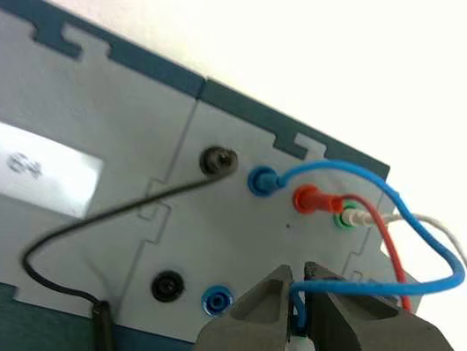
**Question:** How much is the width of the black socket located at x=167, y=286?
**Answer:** 1.3 centimeters

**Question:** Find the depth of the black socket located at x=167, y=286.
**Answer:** 16.1 centimeters

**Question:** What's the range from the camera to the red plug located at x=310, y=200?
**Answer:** 17.0 centimeters

